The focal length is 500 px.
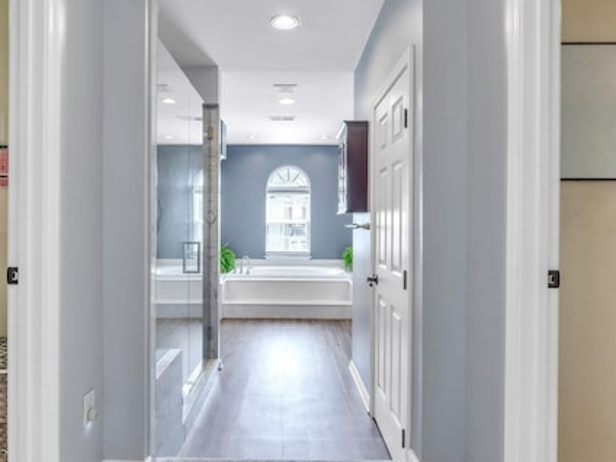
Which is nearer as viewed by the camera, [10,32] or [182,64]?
[10,32]

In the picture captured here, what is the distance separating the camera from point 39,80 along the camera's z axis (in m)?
1.53

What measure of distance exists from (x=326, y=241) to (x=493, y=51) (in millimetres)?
6879

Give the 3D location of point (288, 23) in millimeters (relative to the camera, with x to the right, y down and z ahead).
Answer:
(-132, -1364, 3263)

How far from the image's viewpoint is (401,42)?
8.16ft

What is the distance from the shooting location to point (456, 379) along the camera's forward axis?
2094 mm

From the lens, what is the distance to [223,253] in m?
7.06

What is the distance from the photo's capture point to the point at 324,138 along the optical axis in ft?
26.0

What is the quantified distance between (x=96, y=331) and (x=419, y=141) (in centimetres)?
153

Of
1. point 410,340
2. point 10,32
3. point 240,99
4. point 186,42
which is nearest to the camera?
point 10,32

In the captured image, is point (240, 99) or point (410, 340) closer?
point (410, 340)

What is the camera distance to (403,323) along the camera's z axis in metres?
2.44

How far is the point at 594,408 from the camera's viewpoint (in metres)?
2.11

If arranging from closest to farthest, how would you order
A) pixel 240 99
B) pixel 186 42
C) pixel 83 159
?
pixel 83 159
pixel 186 42
pixel 240 99

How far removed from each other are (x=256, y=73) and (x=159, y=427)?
10.5 ft

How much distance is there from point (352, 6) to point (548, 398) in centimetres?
243

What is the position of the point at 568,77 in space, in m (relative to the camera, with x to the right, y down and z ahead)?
(1.06, -0.62, 2.06)

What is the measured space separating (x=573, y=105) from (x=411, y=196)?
0.73m

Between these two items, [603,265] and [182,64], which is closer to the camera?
[603,265]

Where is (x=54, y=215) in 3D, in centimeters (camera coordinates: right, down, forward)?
(-82, -5, 159)

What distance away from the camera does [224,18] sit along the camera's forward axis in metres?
3.17

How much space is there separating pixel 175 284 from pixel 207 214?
62.4 inches

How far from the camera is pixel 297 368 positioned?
4.36 m
